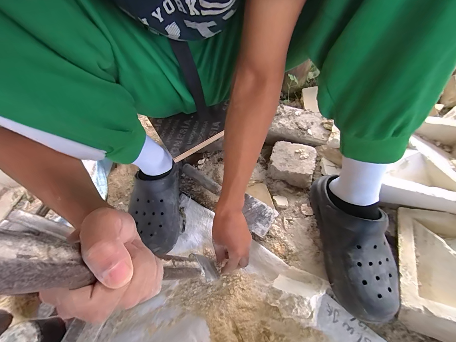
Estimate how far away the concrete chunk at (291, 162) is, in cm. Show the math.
Endpoints: (269, 158), (314, 169)
Real size ≈ 12.0 cm
Apparent size = √((314 − 269)² + (169 − 158)²) = 46 px
Focal length ≈ 200 px
Depth = focal length × real size ÷ apparent size = 200 × 12.0 ÷ 46 = 52.2 cm
